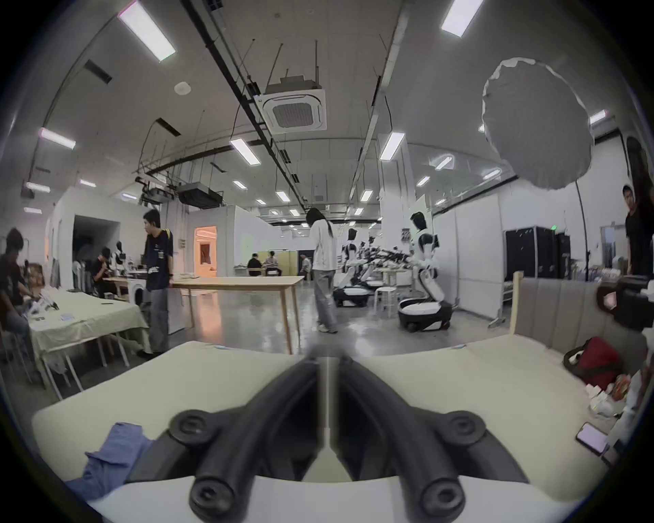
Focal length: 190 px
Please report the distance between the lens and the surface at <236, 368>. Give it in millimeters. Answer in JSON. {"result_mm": 724}
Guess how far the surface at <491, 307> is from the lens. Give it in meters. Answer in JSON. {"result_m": 2.034}
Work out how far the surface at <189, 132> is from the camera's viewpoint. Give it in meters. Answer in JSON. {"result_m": 4.284}
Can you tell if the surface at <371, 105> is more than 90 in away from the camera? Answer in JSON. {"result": true}
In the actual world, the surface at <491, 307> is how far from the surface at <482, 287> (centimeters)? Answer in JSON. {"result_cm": 34.8}
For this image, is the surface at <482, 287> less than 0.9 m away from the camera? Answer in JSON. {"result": false}
